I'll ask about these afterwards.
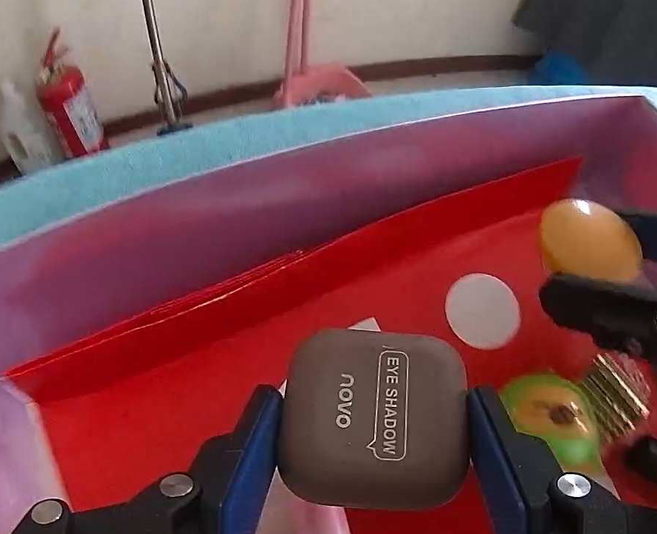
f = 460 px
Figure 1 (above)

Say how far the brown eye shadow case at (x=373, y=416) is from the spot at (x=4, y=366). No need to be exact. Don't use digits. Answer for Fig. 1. Thirteen centimetres
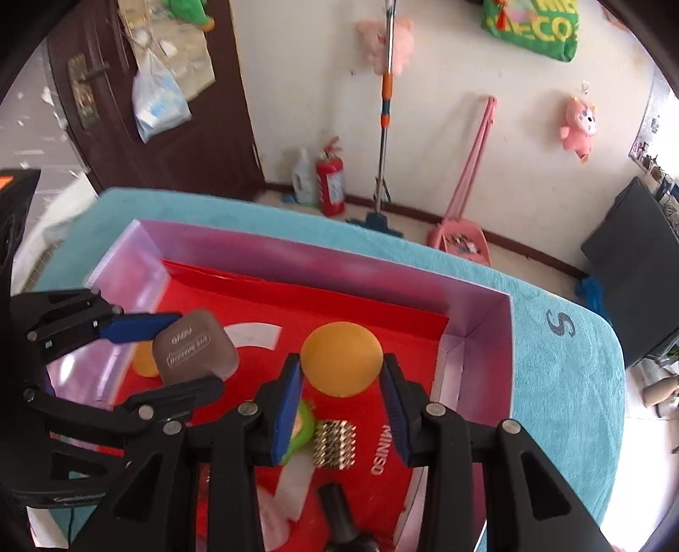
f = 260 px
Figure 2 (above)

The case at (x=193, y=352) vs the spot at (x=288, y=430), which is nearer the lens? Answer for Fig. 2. The spot at (x=288, y=430)
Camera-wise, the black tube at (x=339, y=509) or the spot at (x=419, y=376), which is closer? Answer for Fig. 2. The black tube at (x=339, y=509)
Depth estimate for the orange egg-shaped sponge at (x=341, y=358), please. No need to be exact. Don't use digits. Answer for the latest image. Twelve centimetres
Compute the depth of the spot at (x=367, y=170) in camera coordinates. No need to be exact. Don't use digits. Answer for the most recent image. One hundred eleven centimetres
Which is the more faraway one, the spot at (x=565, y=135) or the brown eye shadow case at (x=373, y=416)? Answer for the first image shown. The spot at (x=565, y=135)
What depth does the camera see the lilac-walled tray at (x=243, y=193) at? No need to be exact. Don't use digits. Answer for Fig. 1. Thirteen centimetres
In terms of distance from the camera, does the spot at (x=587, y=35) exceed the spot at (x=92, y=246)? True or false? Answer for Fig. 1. True
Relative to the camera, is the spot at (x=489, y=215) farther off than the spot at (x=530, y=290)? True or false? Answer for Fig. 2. True
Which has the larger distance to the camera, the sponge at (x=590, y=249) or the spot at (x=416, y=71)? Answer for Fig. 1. The spot at (x=416, y=71)
